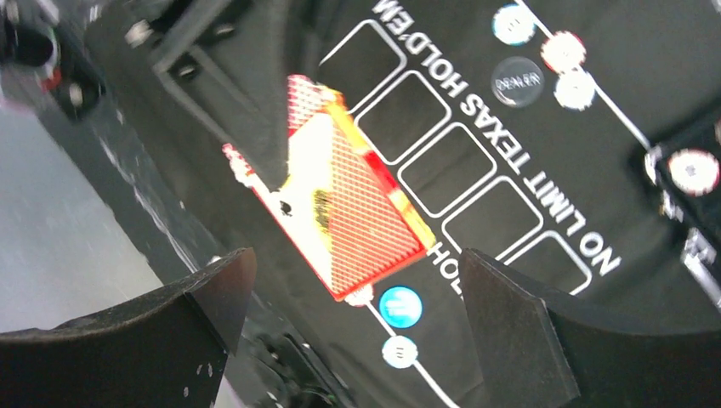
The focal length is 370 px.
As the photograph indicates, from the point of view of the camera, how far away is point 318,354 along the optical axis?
0.47m

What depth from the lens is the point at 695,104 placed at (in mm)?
364

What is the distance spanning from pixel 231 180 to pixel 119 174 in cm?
17.1

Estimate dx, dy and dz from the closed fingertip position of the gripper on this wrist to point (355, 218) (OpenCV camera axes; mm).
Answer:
(-1, -14, 43)

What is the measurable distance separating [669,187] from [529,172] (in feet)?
0.40

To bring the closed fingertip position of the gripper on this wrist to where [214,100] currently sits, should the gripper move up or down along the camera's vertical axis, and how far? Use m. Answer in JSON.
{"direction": "up", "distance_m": 0.072}

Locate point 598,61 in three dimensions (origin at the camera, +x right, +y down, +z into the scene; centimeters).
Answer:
(24.7, -15.2, 37.8)

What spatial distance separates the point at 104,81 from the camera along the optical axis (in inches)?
19.58

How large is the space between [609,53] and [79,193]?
0.69 metres

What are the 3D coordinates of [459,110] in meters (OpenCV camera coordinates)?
(0.109, -0.109, 0.409)

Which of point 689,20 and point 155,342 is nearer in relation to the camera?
point 155,342

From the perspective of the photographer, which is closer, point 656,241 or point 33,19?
point 656,241

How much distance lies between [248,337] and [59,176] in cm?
36.1

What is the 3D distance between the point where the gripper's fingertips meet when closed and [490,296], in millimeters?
56

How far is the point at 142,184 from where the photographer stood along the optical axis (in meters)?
0.50

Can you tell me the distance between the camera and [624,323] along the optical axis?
0.07 m

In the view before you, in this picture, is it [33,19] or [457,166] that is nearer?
[457,166]

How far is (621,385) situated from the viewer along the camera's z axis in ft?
0.19

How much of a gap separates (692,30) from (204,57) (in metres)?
0.46

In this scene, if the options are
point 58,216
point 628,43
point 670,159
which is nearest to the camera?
point 670,159

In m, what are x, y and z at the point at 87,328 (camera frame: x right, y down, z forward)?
(-0.060, 0.026, 0.080)

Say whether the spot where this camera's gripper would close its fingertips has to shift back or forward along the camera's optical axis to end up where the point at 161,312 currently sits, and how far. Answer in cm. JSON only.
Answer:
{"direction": "back", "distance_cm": 6.2}

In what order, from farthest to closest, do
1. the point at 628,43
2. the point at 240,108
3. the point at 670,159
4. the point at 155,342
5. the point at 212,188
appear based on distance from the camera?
the point at 212,188 → the point at 628,43 → the point at 670,159 → the point at 240,108 → the point at 155,342

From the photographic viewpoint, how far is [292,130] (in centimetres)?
19.0

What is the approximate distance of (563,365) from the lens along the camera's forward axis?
0.07m

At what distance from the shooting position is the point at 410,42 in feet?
1.36

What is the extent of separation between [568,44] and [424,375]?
0.40 meters
